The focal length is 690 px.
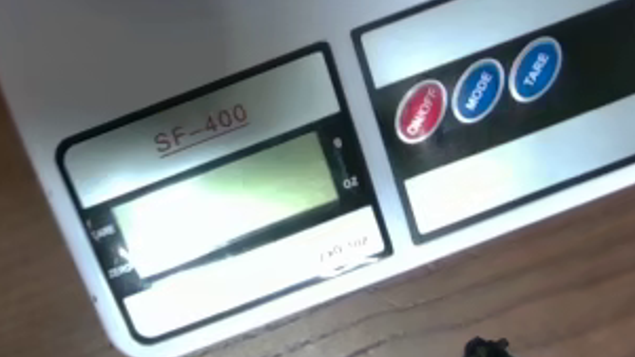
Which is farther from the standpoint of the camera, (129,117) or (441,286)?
(441,286)

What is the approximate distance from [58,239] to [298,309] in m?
0.07

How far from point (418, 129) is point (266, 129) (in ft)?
0.12

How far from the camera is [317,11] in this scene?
0.16 meters

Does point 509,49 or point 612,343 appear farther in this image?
point 612,343

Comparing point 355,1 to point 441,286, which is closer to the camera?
point 355,1

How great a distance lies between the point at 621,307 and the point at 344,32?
0.11 meters

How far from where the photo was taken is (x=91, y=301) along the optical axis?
0.578 feet

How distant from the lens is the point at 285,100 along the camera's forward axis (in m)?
0.16

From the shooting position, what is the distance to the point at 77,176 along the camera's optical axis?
0.15 m

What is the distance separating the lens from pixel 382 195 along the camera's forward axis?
0.561ft

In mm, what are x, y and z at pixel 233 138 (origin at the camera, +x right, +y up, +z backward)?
(-20, 9, -158)

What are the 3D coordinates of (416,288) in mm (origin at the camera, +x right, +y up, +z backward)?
(26, -29, -195)

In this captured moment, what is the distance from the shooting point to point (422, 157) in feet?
0.56

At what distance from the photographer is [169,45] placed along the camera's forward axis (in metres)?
0.15

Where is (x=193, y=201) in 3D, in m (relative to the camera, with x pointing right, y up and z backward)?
(-0.029, -0.005, -0.159)

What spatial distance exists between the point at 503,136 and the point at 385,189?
3.1 centimetres

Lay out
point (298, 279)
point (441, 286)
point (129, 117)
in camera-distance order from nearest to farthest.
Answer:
1. point (129, 117)
2. point (298, 279)
3. point (441, 286)

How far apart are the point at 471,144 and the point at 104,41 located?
0.09 metres

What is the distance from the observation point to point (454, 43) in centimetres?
16.6

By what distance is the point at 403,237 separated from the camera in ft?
0.58

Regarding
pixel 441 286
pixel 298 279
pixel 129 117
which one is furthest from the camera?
pixel 441 286

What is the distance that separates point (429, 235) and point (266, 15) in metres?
0.07
